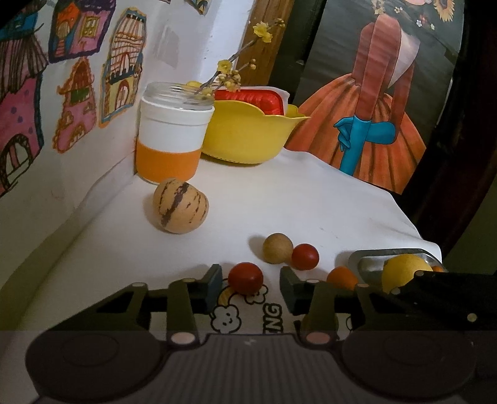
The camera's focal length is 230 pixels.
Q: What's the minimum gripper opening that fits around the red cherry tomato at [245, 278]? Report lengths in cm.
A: 2.5 cm.
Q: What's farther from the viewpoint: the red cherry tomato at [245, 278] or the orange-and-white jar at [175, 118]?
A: The orange-and-white jar.
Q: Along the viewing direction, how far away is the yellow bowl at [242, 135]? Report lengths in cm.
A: 29.1 cm.
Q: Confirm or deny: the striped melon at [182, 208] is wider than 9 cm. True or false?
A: False.
